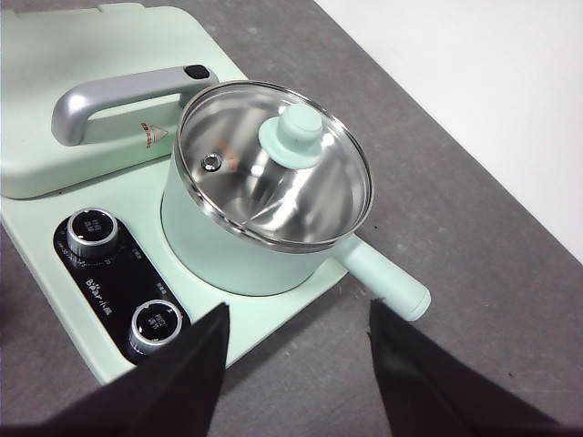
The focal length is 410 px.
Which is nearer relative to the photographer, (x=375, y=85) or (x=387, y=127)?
(x=387, y=127)

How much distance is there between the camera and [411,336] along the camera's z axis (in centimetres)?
9.7

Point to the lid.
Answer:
[272, 167]

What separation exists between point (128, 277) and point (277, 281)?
0.361 ft

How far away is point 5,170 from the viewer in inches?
11.20

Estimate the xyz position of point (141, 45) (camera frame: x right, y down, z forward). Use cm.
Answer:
(-15.2, -16.6, 39.9)

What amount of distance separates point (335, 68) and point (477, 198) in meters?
0.310

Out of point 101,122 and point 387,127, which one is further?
point 387,127

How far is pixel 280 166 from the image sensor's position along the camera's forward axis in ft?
0.989

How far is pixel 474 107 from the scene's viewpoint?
66.3cm

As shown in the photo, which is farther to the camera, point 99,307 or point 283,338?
point 283,338

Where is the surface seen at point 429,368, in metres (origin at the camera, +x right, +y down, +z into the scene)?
(0.026, 0.030, 0.083)

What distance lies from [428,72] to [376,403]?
53.9 centimetres

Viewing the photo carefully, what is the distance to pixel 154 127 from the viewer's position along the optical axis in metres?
0.349

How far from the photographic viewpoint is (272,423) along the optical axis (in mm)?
342

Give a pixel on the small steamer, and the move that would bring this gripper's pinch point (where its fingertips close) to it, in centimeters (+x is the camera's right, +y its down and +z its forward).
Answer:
(247, 250), offset (-3.6, -0.7, 15.8)

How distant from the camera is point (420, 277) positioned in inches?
19.60

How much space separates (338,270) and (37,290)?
251 millimetres

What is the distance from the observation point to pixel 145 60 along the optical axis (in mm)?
390
